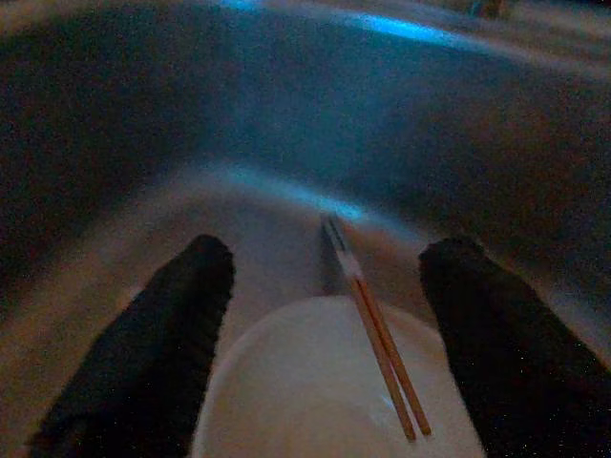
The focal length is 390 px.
viewer distance to pixel (x=400, y=210) (cm) ... 32.5
depth reading for pixel (x=436, y=64) (cm) ... 25.0
pixel (x=147, y=237) distance from lens (cm) ... 33.3
